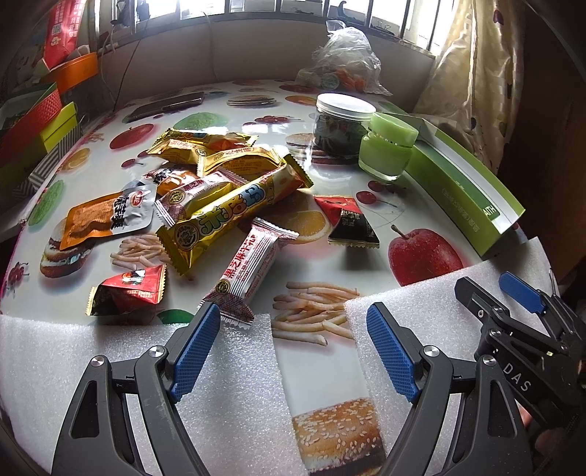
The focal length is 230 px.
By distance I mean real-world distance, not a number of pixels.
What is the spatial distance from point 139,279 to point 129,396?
0.076 metres

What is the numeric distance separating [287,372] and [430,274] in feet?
0.433

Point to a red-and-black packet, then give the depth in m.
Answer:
(348, 223), 0.156 m

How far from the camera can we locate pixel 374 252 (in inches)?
6.47

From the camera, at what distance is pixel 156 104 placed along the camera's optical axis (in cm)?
34.5

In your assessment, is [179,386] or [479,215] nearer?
[179,386]

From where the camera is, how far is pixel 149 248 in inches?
5.89

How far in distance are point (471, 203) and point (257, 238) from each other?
20.5cm

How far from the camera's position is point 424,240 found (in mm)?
177

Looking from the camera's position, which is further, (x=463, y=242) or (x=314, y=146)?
(x=314, y=146)

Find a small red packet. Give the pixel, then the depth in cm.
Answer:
[128, 293], 10.9 cm

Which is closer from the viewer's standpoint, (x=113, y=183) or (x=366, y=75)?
(x=113, y=183)

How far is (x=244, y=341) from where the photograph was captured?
0.114 m

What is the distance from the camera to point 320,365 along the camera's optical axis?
11.4cm

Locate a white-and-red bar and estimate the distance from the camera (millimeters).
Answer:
(249, 271), 126 millimeters

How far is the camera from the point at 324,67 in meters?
0.430

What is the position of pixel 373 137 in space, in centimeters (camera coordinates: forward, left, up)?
(19.8, -8.3, 10.9)

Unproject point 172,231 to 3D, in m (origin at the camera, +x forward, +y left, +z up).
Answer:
(0.137, 0.080, 0.010)

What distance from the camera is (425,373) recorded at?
0.061 m

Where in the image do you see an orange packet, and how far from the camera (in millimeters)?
(103, 220), 153 millimeters

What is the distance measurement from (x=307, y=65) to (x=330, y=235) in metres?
0.547
